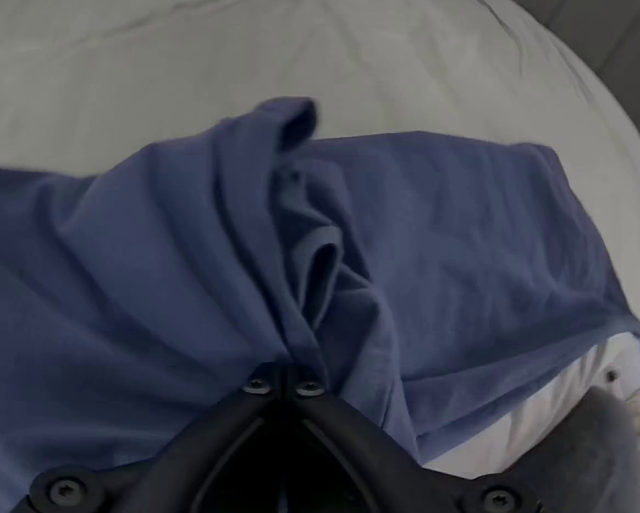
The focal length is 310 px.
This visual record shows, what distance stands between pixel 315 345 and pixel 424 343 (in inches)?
2.62

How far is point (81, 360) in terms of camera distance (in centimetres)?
10.5

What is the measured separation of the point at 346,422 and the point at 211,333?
6.9cm

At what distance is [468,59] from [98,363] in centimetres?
41.5

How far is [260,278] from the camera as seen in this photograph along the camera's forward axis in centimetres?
12.7

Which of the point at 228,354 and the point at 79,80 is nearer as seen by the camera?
the point at 228,354

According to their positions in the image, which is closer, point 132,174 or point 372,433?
point 372,433

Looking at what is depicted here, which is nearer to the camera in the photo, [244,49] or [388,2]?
[244,49]

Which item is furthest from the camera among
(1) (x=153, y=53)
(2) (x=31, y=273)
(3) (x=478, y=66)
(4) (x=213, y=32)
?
(3) (x=478, y=66)

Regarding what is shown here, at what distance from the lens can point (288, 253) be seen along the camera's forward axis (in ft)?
0.452

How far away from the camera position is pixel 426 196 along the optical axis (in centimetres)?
18.4

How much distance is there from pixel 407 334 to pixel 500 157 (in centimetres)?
16.3

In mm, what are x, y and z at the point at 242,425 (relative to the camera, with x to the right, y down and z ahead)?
(-19, 45, 74)

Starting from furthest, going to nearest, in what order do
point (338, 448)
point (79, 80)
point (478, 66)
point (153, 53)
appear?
point (478, 66)
point (153, 53)
point (79, 80)
point (338, 448)

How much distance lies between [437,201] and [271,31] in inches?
7.45

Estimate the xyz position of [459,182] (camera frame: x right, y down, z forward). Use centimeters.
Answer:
(9.5, -4.8, 19.5)

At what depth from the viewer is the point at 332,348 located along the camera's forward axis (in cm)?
13.3

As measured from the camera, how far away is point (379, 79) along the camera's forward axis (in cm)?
21.7

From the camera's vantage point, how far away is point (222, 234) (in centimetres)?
12.5

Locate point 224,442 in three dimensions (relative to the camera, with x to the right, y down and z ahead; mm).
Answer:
(-22, 46, 67)

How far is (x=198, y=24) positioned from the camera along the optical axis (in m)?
0.194

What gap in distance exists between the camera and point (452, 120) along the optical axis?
0.220 m

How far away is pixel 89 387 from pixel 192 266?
0.074m
